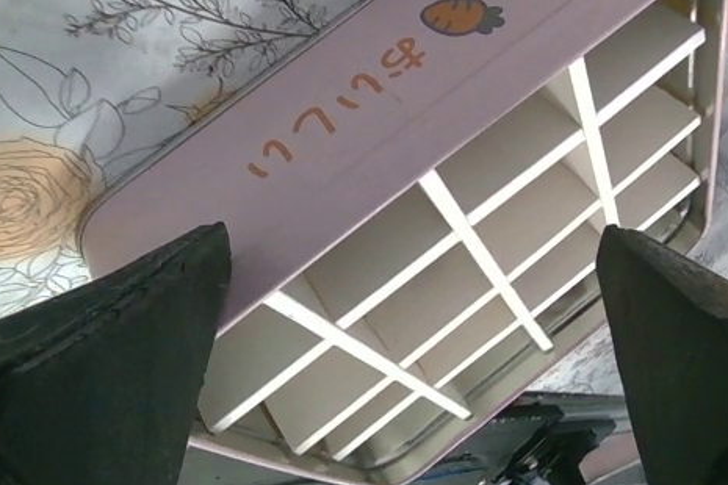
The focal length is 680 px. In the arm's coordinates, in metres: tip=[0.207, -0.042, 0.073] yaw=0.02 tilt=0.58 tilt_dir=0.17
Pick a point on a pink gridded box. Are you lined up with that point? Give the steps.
Pink gridded box: pixel (486, 122)
Going straight down, the gripper lands at: (290, 83)
Gap right in the picture: about 0.023 m
Gap up in the picture: about 0.017 m, after correcting for the viewing angle (in raw pixels, the point is below the landing spot)
Picture right, in the arm's axes = (cos(yaw), sin(yaw)) = (cos(0.02), sin(0.02)) = (1.000, 0.020)
Picture up, in the arm's axes = (-sin(yaw), cos(yaw)) = (-0.020, 1.000)
Move = gap right * picture right + gap up * picture up = 0.023 * (1.000, 0.020) + 0.017 * (-0.020, 1.000) = (0.023, 0.017) m
Target = tip + move = (0.207, -0.042) + (0.023, 0.017) = (0.230, -0.025) m
Distance to move = sqrt(0.023^2 + 0.017^2) = 0.029 m
Lined up (within 0.02 m)? 0.029 >= 0.02, so no
